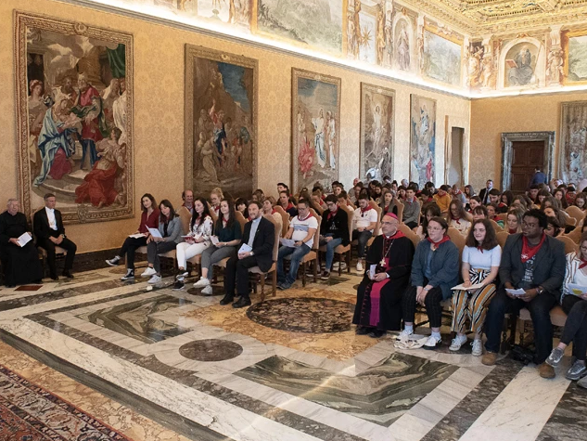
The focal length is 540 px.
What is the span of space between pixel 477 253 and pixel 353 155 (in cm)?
1109

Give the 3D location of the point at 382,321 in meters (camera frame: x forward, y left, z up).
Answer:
(6.18, -0.99, -1.14)

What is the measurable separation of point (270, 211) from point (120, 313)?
282cm

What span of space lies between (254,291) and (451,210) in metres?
3.19

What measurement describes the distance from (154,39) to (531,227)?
789 cm

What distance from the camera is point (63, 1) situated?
8868mm

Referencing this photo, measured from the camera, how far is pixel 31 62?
8.48m

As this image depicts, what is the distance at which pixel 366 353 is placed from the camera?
5.65 m

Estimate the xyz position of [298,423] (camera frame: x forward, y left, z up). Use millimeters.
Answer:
(4063, -30, -1523)

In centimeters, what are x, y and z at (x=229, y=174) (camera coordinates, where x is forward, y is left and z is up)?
(1220, 147, 106)

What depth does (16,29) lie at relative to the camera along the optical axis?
8224mm

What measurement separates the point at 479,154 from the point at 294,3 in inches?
501

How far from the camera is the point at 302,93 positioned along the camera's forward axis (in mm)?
14355

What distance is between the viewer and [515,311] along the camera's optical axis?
552 cm

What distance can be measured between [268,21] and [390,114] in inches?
255

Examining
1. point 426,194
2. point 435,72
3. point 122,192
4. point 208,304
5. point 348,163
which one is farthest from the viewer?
point 435,72

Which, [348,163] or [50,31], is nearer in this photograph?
[50,31]

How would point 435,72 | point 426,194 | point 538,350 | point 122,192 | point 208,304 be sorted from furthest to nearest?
point 435,72 > point 426,194 > point 122,192 > point 208,304 > point 538,350

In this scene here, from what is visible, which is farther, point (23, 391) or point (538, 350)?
point (538, 350)

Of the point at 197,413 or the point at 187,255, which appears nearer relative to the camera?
the point at 197,413

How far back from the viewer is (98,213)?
965 centimetres

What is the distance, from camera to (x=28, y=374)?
4.78 metres

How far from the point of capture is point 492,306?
5468mm
